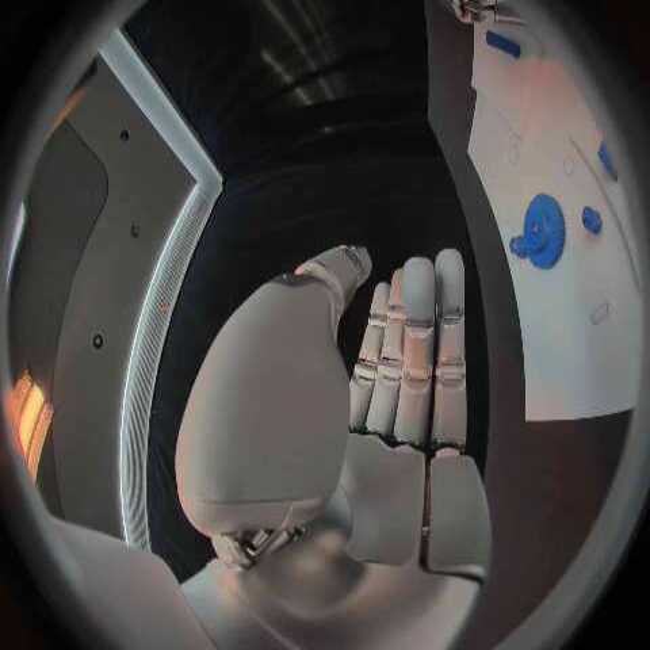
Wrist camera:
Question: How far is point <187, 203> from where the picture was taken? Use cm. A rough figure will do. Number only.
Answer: 112

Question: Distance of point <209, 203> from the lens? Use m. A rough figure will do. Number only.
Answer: 1.30

